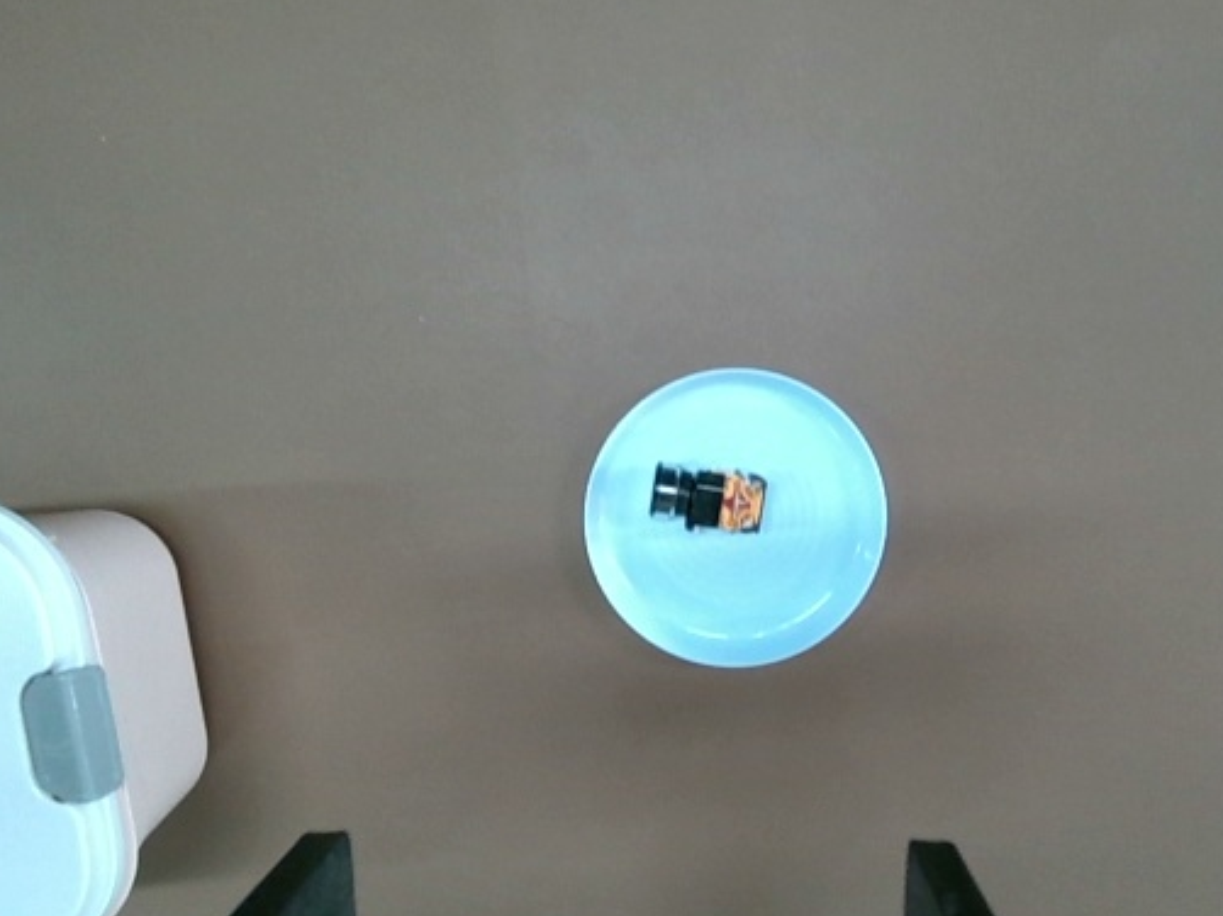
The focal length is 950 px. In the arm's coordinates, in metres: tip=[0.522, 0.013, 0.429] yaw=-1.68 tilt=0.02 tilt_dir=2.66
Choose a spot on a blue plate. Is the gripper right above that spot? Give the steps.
Blue plate: pixel (756, 602)
Where the gripper would land: (681, 523)
Offset right in the picture ≈ 0.047 m
Offset up in the picture ≈ -0.052 m
Picture right, in the arm's axes = (cos(yaw), sin(yaw)) = (cos(-1.68), sin(-1.68)) = (-0.109, -0.994)
Picture up, in the arm's axes = (-sin(yaw), cos(yaw)) = (0.994, -0.109)
Move = offset right × picture right + offset up × picture up = 0.047 × (-0.109, -0.994) + (-0.052) × (0.994, -0.109) = (-0.057, -0.041) m
Target = tip + move = (0.522, 0.013) + (-0.057, -0.041) = (0.465, -0.028) m
Distance to move = √((-0.057)² + (-0.041)²) = 0.070 m
Lined up (within 0.02 m)? 0.070 ≥ 0.02, so no
